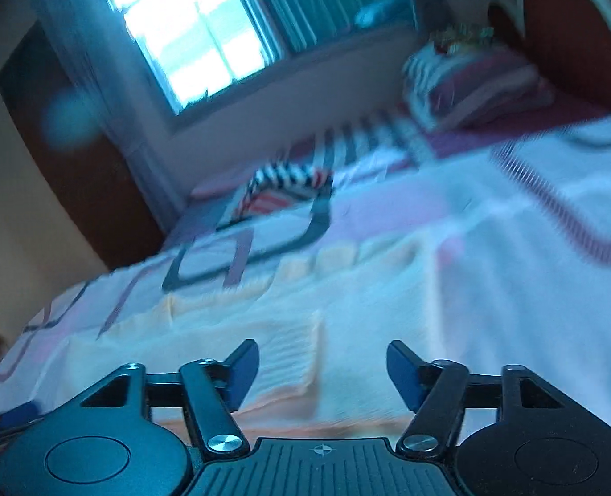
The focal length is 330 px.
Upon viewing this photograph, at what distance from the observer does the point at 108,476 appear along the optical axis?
39 millimetres

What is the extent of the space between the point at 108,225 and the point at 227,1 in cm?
173.1

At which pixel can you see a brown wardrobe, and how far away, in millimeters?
(74,159), 1861 millimeters

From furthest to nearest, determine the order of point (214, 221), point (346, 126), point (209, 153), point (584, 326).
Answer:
point (209, 153)
point (346, 126)
point (214, 221)
point (584, 326)

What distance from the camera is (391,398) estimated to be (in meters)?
0.169

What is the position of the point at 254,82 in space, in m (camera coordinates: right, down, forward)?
(-0.286, -0.908, 1.643)

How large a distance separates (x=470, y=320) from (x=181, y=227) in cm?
149.9

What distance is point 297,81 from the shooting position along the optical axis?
1.621 m

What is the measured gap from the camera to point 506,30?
3.687ft

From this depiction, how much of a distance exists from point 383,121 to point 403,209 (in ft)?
4.282

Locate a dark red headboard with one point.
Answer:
[591, 44]

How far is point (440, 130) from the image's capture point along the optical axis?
109.0 cm

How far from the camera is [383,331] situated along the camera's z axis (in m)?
0.211

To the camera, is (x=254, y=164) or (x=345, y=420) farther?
(x=254, y=164)

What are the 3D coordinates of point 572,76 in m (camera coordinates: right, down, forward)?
(0.994, -0.681, 0.819)

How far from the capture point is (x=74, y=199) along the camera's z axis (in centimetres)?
206.3

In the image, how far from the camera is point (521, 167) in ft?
0.943

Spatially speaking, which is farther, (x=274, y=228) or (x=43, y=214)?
(x=43, y=214)

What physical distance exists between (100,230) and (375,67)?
7.206 ft
